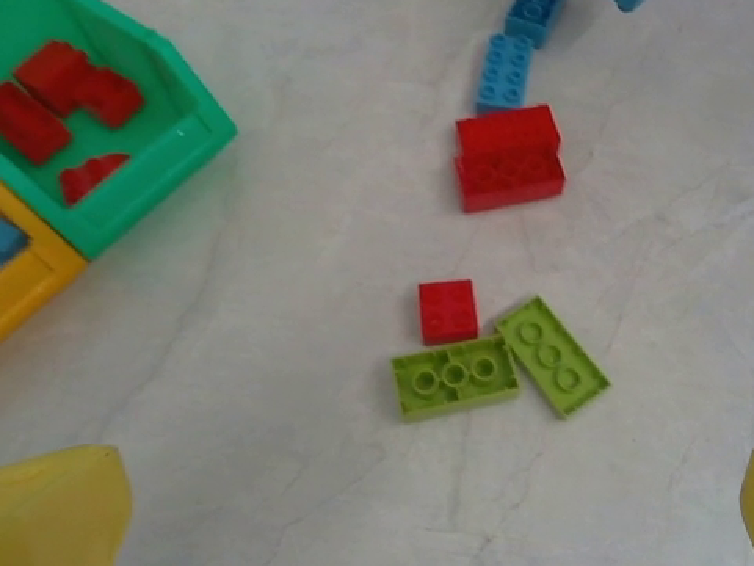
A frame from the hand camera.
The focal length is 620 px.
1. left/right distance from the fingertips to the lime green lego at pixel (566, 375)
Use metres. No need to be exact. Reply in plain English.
Lining my fingers up with the lime green lego at pixel (566, 375) takes a sideways move of 0.07 m to the right.
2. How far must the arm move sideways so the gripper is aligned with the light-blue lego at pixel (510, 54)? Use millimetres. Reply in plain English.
The off-center distance of the light-blue lego at pixel (510, 54) from the gripper centerline is 56 mm to the right.
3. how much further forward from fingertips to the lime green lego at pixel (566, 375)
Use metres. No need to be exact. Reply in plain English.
For the fingertips to be even with the lime green lego at pixel (566, 375), the arm must advance 0.20 m.
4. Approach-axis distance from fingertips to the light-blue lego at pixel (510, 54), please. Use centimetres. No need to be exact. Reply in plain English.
For the fingertips to be even with the light-blue lego at pixel (510, 54), the arm must advance 38 cm.
